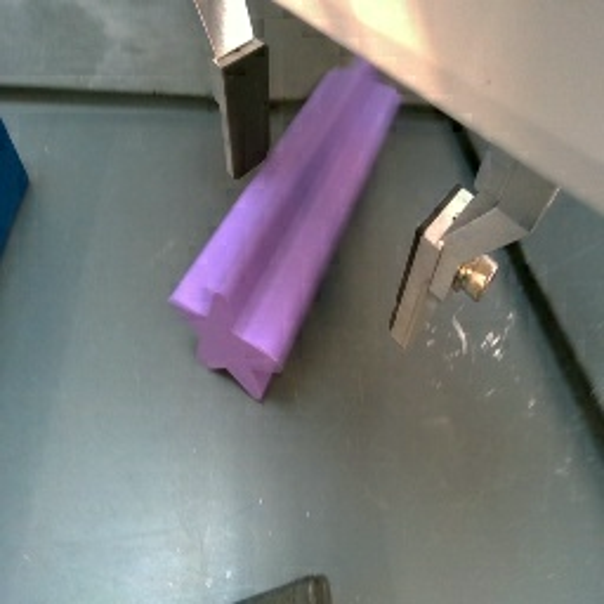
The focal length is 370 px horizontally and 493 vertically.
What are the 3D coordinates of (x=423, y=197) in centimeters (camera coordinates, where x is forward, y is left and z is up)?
(21.0, -7.3, 4.6)

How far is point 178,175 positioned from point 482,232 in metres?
0.160

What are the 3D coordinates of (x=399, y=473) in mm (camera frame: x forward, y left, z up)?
(134, -38, -46)

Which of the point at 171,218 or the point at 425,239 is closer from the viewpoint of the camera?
the point at 425,239

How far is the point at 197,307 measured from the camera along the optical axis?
0.423 ft

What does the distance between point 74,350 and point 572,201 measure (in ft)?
0.744

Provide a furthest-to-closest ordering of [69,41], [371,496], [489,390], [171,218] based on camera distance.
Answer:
1. [69,41]
2. [171,218]
3. [489,390]
4. [371,496]

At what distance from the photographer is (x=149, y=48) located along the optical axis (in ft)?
0.718

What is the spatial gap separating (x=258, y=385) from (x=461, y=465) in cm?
7.9

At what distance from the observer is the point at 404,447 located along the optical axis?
13.9 cm

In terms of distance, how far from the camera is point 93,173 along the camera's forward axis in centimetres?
19.6

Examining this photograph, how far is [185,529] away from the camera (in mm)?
119

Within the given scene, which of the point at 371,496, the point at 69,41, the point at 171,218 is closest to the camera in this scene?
the point at 371,496

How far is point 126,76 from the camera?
0.220 m

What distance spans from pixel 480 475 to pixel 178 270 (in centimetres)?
14.0

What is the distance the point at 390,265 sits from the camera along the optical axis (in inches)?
7.19

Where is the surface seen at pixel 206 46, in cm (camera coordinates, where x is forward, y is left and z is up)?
(22.2, 5.3, 11.7)

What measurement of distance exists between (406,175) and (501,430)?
0.395 feet

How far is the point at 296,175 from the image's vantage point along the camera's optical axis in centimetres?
15.9

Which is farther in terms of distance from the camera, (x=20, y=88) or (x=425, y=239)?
(x=20, y=88)

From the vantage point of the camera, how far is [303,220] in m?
0.152

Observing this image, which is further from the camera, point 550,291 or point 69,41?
point 69,41

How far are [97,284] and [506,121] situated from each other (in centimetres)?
15.9
